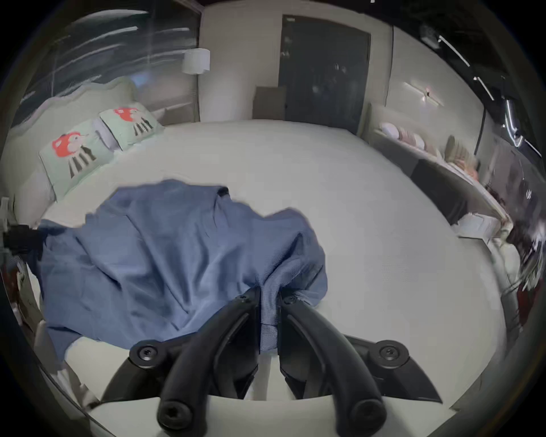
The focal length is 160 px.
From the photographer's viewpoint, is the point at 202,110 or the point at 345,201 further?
the point at 202,110

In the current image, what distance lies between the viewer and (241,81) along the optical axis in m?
1.943

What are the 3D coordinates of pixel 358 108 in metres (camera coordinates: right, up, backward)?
(1.466, 1.911, -2.097)

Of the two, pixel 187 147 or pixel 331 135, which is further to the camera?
pixel 331 135

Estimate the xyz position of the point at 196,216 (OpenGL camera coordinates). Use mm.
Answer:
(-109, 4, -216)

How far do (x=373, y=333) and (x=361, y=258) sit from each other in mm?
110

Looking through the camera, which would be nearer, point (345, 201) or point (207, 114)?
point (345, 201)

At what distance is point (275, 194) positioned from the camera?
1.035 feet

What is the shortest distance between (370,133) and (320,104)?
3.161 feet

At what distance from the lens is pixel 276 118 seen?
5.295 feet

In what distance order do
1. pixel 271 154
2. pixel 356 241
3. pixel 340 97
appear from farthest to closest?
pixel 340 97 → pixel 271 154 → pixel 356 241

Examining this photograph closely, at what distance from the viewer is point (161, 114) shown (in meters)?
1.442

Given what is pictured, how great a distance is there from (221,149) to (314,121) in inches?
98.53

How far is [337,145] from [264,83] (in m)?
2.251

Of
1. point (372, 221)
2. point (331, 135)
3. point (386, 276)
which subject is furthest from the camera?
point (331, 135)

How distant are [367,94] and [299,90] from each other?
1.194 metres

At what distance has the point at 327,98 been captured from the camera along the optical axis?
207.9 centimetres

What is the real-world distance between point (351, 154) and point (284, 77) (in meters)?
2.363

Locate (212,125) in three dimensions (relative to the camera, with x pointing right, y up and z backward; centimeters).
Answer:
(-42.9, 67.1, -97.7)

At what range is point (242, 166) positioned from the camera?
41.4 cm

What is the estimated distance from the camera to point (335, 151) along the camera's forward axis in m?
0.618

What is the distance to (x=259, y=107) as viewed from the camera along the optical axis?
5.169 ft

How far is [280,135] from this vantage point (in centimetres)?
74.7
